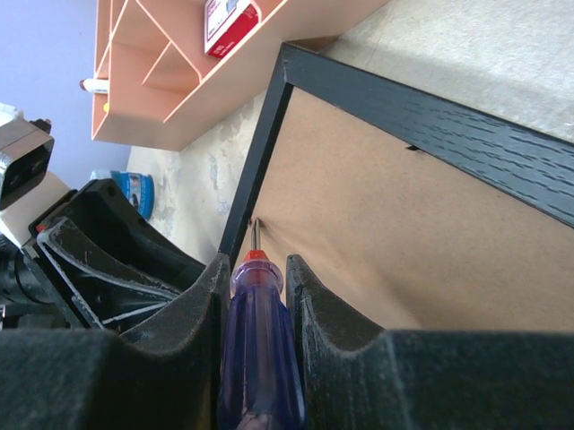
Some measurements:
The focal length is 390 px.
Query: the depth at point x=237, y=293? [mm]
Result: 128 mm.
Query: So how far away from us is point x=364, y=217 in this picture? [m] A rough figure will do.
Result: 0.17 m.
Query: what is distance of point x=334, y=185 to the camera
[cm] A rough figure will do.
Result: 19 cm.
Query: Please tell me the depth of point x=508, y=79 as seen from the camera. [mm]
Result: 141 mm.
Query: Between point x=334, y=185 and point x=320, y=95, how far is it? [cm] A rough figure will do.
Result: 4 cm.
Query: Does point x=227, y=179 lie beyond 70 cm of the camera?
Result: No.
